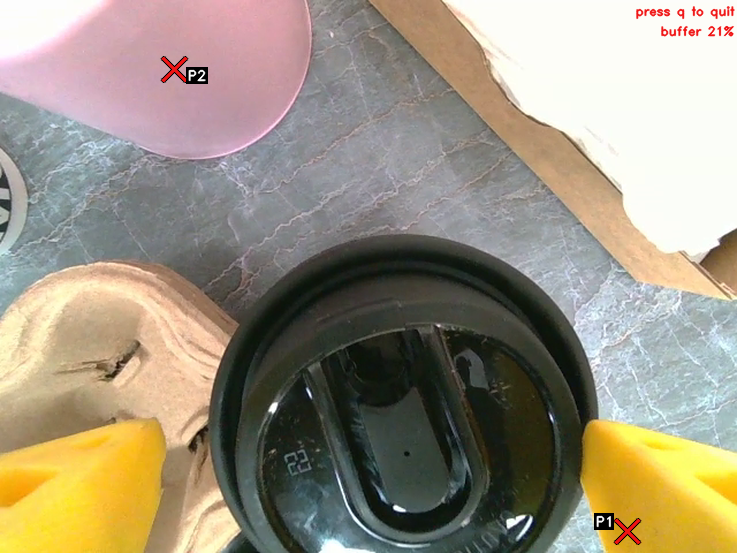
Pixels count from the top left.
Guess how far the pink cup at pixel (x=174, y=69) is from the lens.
approx. 11.3 cm
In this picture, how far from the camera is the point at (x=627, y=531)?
approx. 7.9 cm
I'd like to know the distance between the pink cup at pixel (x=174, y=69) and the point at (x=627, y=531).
approx. 14.0 cm
